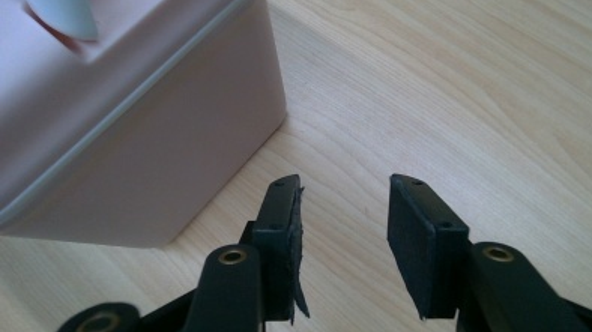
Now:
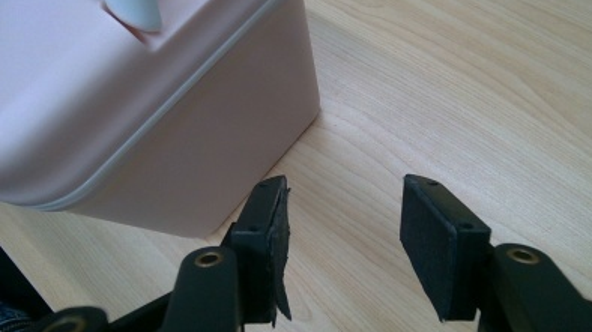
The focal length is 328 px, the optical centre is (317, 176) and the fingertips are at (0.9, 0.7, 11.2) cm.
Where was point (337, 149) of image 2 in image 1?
[303, 157]
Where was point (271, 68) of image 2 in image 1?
[231, 76]
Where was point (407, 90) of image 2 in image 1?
[376, 98]
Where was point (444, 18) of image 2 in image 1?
[414, 26]
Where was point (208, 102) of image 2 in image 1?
[158, 113]
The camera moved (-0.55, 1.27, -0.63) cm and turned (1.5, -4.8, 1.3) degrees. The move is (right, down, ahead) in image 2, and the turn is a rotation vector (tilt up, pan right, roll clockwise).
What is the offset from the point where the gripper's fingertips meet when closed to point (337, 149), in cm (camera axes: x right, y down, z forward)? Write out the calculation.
Match in image 1: (303, 157)
Lens distortion: small
Without the rotation = (303, 157) rotated by (-1.5, 4.8, -1.3) degrees = (330, 166)
Disparity in y = 166 - 149 = 17 px
Pixels from centre = 166 - 176 = -10 px
Depth = (focal length × move down - pixels from centre × move ahead) / disparity = (328 × 1.27 - (-10) × (-0.63)) / 17 = (416.56 - 6.3) / 17 = 410.26 / 17 = 24.1 cm
Right of the camera = (x - centre x) × depth / focal length = (337 - 317) × 24.1 / 328 = 1.5 cm
Down from the camera = (y - centre y) × depth / focal length = (149 - 176) × 24.1 / 328 = -2.0 cm
From the fingertips = (right, down, depth) - fingertips = (1.5, -2.0, 24.1) - (0.9, 0.7, 11.2) = (0.6, -2.7, 12.9) cm
Between the fingers? no
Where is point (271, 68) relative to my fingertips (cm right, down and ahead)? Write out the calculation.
Match in image 1: (231, 76)
Lens distortion: small
Without the rotation = (231, 76) rotated by (-1.5, 4.8, -1.3) degrees = (258, 89)
Disparity in y = 89 - 68 = 21 px
Pixels from centre = 89 - 176 = -87 px
Depth = (focal length × move down - pixels from centre × move ahead) / disparity = (328 × 1.27 - (-87) × (-0.63)) / 21 = (416.56 - 54.81) / 21 = 361.75 / 21 = 17.2 cm
Right of the camera = (x - centre x) × depth / focal length = (271 - 317) × 17.2 / 328 = -2.4 cm
Down from the camera = (y - centre y) × depth / focal length = (68 - 176) × 17.2 / 328 = -5.7 cm
From the fingertips = (right, down, depth) - fingertips = (-2.4, -5.7, 17.2) - (0.9, 0.7, 11.2) = (-3.3, -6.4, 6.0) cm
Between the fingers? no
